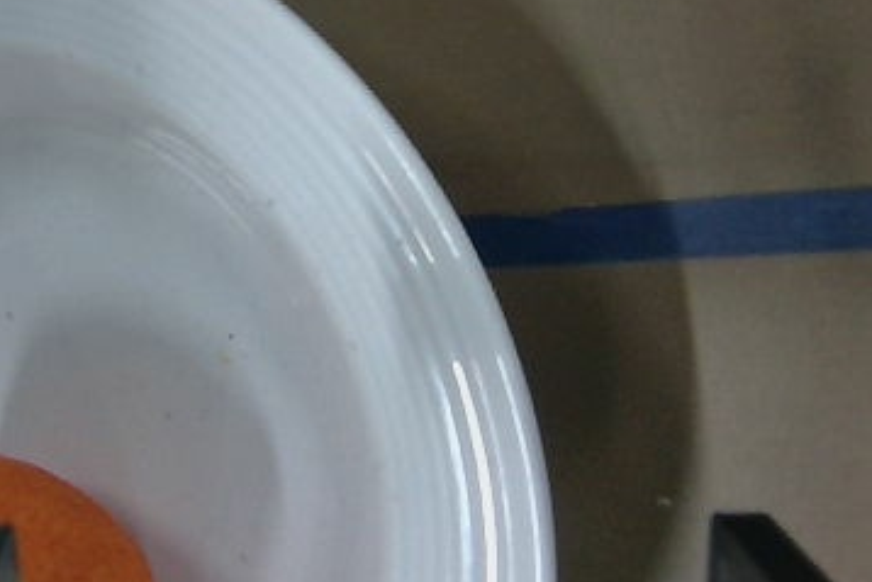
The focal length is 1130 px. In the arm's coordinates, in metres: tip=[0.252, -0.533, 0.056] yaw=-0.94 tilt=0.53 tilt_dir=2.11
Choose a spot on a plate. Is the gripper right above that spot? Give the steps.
Plate: pixel (28, 186)
Spot straight below the gripper: (427, 483)
Offset right in the image ≈ -0.098 m
Offset up in the image ≈ 0.043 m
Image right, in the arm's axes = (cos(yaw), sin(yaw)) = (cos(-0.94), sin(-0.94)) = (0.590, -0.808)
Image up, in the arm's axes = (-sin(yaw), cos(yaw)) = (0.808, 0.590)
Move = offset right × image right + offset up × image up = -0.098 × (0.590, -0.808) + 0.043 × (0.808, 0.590) = (-0.023, 0.105) m
Goal = tip + move = (0.252, -0.533) + (-0.023, 0.105) = (0.229, -0.428) m
Length of the move = √((-0.023)² + 0.105²) = 0.107 m
Lined up (within 0.02 m)? 0.107 ≥ 0.02, so no
